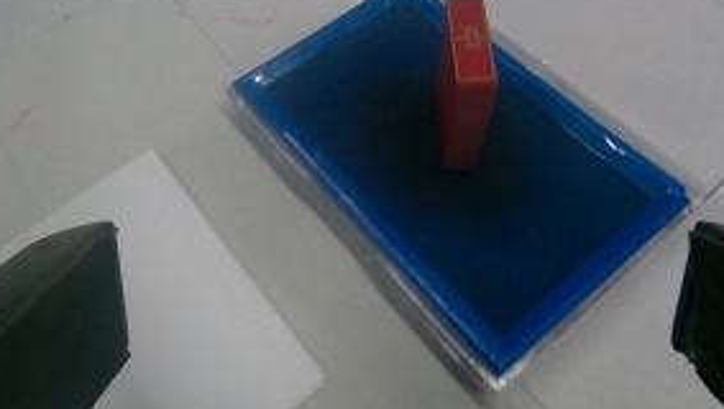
### depth from camera for the small red block seen at (469, 80)
(a) 14 cm
(b) 6 cm
a

### Where along the depth axis is the blue-lined tray seen at (571, 297), counting from the camera?
(a) 9 cm
(b) 16 cm
(c) 3 cm
(d) 5 cm
b

### the depth at pixel (492, 195)?
(a) 17 cm
(b) 27 cm
a

### Who's closer to the camera, pixel (602, 331) or pixel (489, 90)?
(a) pixel (489, 90)
(b) pixel (602, 331)
a

### For this image, determine the depth of pixel (456, 251).
(a) 16 cm
(b) 8 cm
a

### Give me the depth of the white paper sheet seen at (177, 323).
(a) 24 cm
(b) 17 cm
b

### At what distance from the camera does pixel (420, 111) appear?
(a) 19 cm
(b) 34 cm
(c) 11 cm
a

### Could you estimate how far pixel (328, 195) is from the camera?
(a) 10 cm
(b) 18 cm
(c) 5 cm
b

